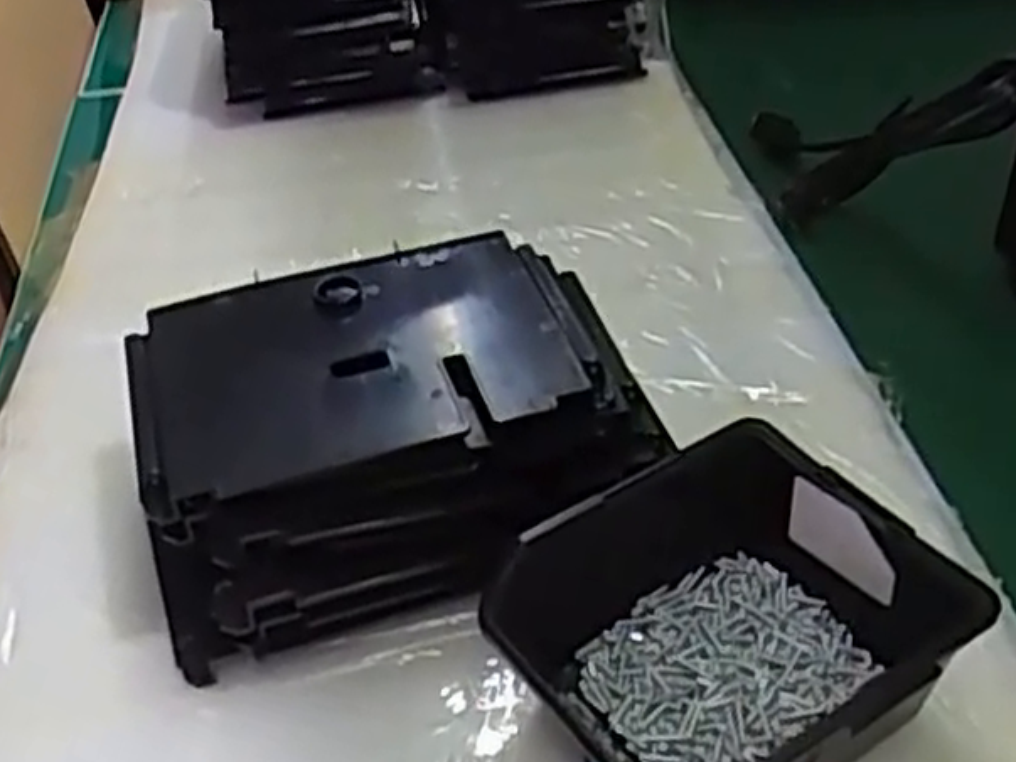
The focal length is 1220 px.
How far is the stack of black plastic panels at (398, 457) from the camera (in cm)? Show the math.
Edge pixels: (142, 509), (616, 346)
True span ≈ 20.9 cm
Span in pixels = √((616 - 142)² + (509 - 346)²) = 501 px
Distance from the camera = focal length × true span / span in pixels = 1220 × 20.9 / 501 = 50.9 cm
